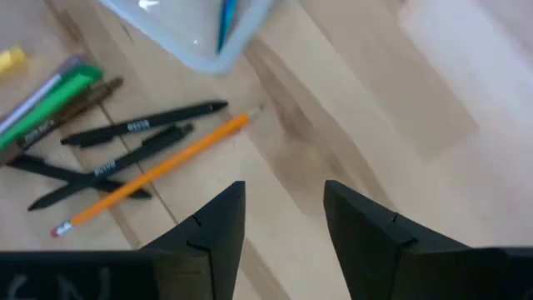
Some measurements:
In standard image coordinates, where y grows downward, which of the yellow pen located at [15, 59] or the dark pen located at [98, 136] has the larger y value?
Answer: The dark pen
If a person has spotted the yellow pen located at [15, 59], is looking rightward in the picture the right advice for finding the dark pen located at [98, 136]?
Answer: Yes
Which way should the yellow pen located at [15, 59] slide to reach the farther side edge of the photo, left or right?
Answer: Right
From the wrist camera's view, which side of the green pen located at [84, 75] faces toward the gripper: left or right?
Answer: Right
